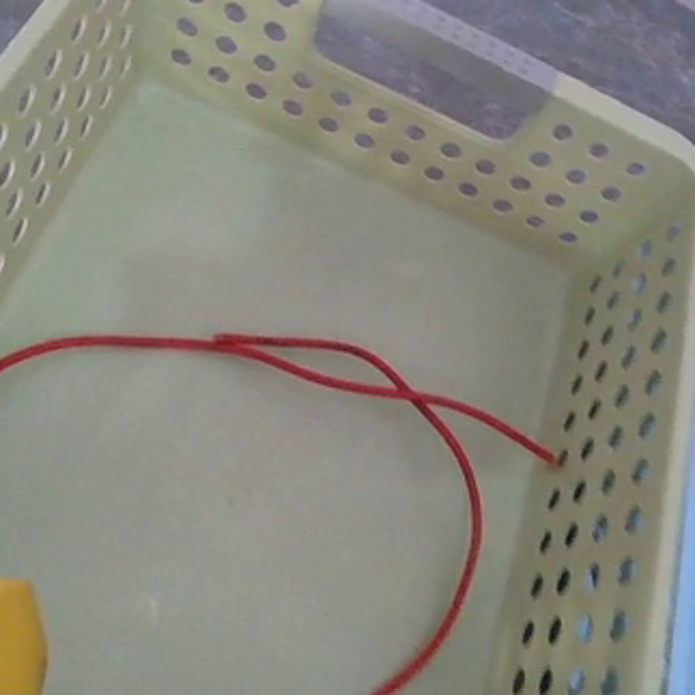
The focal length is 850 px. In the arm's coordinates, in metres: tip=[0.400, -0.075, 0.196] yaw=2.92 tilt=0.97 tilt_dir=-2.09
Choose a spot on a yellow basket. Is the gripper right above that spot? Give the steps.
Yellow basket: at (237, 3)
Going straight down, the gripper lands at: (175, 680)
Gap right in the picture ≈ -0.011 m, after correcting for the viewing angle (in raw pixels, the point is right of the landing spot)
Gap up in the picture ≈ 0.203 m
Picture right, in the arm's axes = (cos(yaw), sin(yaw)) = (cos(2.92), sin(2.92)) = (-0.976, 0.220)
Picture up, in the arm's axes = (-sin(yaw), cos(yaw)) = (-0.220, -0.976)
Move = gap right × picture right + gap up × picture up = -0.011 × (-0.976, 0.220) + 0.203 × (-0.220, -0.976) = (-0.034, -0.201) m
New position = tip + move = (0.400, -0.075) + (-0.034, -0.201) = (0.366, -0.276) m
Distance to move = √((-0.034)² + (-0.201)²) = 0.204 m
Lined up (within 0.02 m)? 0.204 ≥ 0.02, so no
